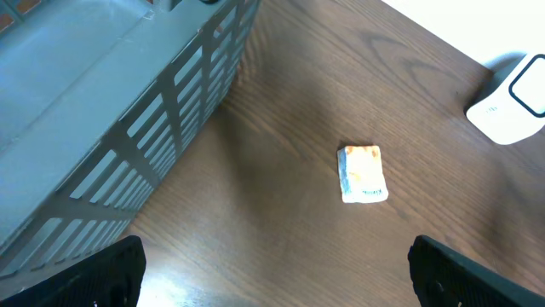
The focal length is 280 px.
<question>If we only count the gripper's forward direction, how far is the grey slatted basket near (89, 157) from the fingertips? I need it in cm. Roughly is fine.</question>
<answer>About 3 cm, forward only.</answer>
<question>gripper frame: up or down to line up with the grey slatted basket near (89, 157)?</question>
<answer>It's up.</answer>
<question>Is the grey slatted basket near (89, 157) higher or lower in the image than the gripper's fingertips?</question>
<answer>The grey slatted basket near (89, 157) is higher in the image.</answer>
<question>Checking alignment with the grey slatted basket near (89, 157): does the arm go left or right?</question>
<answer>It's left for the grey slatted basket near (89, 157).</answer>
